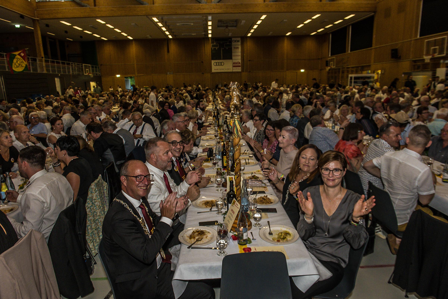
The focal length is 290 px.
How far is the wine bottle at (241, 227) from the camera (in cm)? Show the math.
Opposite edges: (241, 204), (241, 245)
Real size ~ 30.2 cm
Apparent size = 245 - 204 = 41 px
Distance = focal length * real size / apparent size = 290 * 30.2 / 41 = 213.6 cm
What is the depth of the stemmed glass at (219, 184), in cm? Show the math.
Opposite edges: (218, 175), (218, 191)
Real size ~ 18.0 cm
Apparent size = 191 - 175 = 16 px
Distance = focal length * real size / apparent size = 290 * 18.0 / 16 = 326.2 cm
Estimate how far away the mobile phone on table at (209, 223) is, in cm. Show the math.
Opposite edges: (198, 224), (218, 222)
Real size ~ 17.4 cm
Apparent size = sqrt((218 - 198)**2 + (224 - 222)**2) = 20 px
Distance = focal length * real size / apparent size = 290 * 17.4 / 20 = 252.3 cm
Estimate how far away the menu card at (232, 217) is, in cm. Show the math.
Opposite edges: (239, 204), (228, 232)
Real size ~ 22.8 cm
Apparent size = sqrt((239 - 228)**2 + (232 - 204)**2) = 30 px
Distance = focal length * real size / apparent size = 290 * 22.8 / 30 = 220.4 cm
